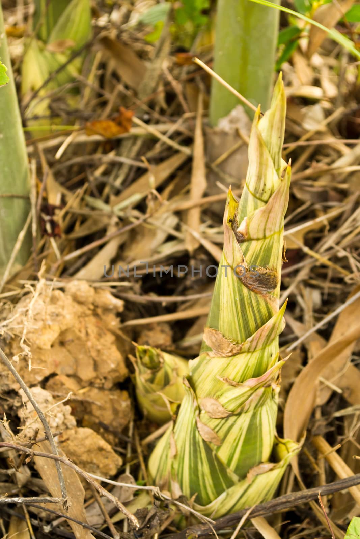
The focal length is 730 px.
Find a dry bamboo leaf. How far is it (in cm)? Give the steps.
Pixel: (196, 179)
Opposite edges: (191, 253), (201, 93)
Size in pixels = sqrt((201 - 191)^2 + (253 - 93)^2) = 160 px
Real size: about 14.4 cm
Depth = focal length * real size / size in pixels = 730 * 14.4 / 160 = 65.7 cm
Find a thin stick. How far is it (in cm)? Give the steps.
Pixel: (157, 493)
Opposite edges: (0, 444), (214, 520)
Size in pixels = sqrt((214 - 0)^2 + (520 - 444)^2) = 227 px
Real size: about 14.7 cm
Depth = focal length * real size / size in pixels = 730 * 14.7 / 227 = 47.3 cm
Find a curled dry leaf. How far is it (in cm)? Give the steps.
Pixel: (124, 61)
Opposite edges: (103, 36), (141, 82)
Size in pixels = sqrt((141 - 103)^2 + (82 - 36)^2) = 60 px
Real size: about 6.0 cm
Depth = focal length * real size / size in pixels = 730 * 6.0 / 60 = 73.0 cm
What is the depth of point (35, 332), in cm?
53.1
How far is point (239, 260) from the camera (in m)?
0.423
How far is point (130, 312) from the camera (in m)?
0.614
